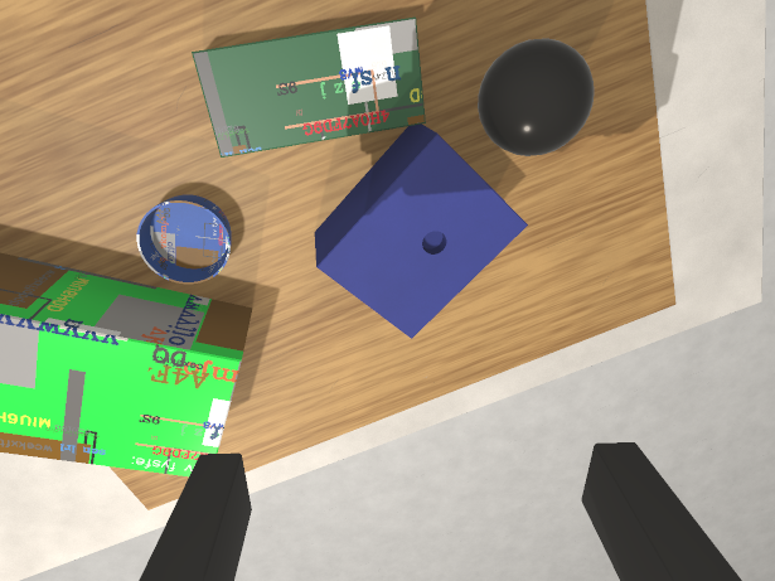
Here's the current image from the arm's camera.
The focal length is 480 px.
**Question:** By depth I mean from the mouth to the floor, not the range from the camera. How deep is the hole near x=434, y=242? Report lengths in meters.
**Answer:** 0.008 metres

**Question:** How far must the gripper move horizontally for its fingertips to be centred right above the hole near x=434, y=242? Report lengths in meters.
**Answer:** 0.039 metres

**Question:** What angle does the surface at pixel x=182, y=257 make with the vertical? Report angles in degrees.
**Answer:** 90 deg

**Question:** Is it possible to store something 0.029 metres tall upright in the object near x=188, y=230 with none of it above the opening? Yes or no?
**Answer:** no

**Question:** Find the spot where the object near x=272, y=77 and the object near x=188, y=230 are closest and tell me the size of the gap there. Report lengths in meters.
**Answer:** 0.029 metres

